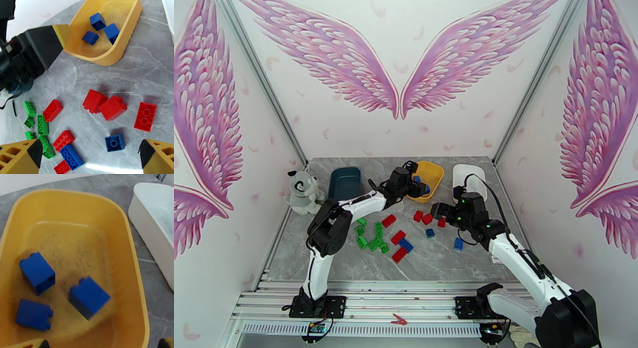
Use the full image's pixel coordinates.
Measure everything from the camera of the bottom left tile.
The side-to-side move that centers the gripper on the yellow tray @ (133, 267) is 33 mm right.
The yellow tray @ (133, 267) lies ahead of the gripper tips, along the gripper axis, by 128 mm.
